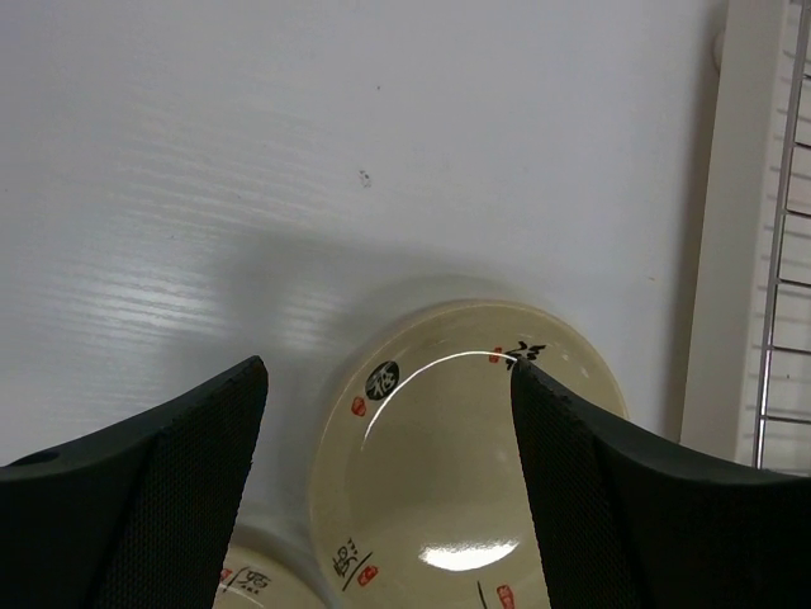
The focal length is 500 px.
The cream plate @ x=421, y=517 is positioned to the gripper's right.
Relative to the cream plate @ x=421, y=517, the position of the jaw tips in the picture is higher.
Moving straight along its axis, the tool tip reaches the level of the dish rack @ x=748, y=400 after 0.024 metres.
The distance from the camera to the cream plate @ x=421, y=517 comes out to 0.216 metres.
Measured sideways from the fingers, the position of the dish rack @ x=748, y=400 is 0.154 metres to the right.
